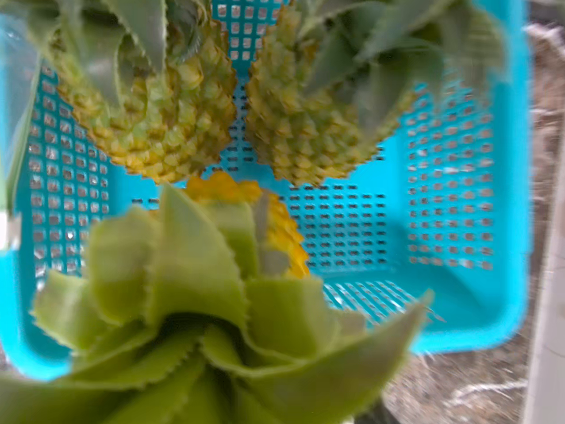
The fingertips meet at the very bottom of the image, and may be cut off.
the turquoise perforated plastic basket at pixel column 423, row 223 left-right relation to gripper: Right
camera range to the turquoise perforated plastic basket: 0.289 m
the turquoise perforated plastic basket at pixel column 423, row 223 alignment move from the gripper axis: 0.158 m right, 0.023 m down
